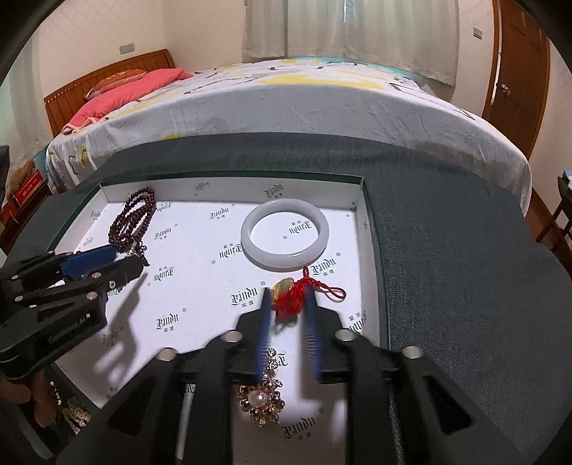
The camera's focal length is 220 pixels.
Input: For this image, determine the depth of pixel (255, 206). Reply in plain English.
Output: Estimated at 20.0 cm.
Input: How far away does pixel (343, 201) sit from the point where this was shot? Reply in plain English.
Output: It's 18.5 cm away.
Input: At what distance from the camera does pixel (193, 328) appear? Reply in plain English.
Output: About 12.6 cm from the camera.
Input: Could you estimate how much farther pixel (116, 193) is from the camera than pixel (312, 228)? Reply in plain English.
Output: Pixel (116, 193) is farther by 4.0 cm.
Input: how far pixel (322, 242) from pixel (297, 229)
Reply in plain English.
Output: ~2.8 cm
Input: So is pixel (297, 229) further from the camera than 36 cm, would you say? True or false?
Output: false
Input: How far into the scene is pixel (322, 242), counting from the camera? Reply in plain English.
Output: Roughly 15.9 cm.
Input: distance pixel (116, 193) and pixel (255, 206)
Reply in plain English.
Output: 19.9 cm or so.
